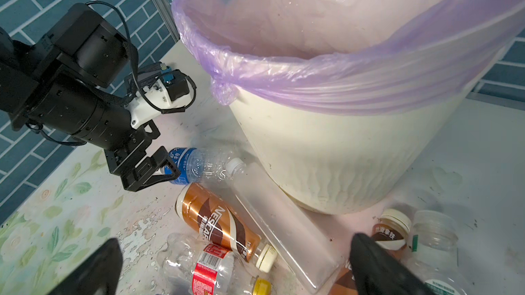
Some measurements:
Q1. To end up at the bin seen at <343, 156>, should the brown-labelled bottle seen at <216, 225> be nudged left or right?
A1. Right.

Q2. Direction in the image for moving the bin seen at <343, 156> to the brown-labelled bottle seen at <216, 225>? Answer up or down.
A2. Down.

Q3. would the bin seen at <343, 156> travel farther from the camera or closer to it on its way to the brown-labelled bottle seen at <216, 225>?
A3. Farther.

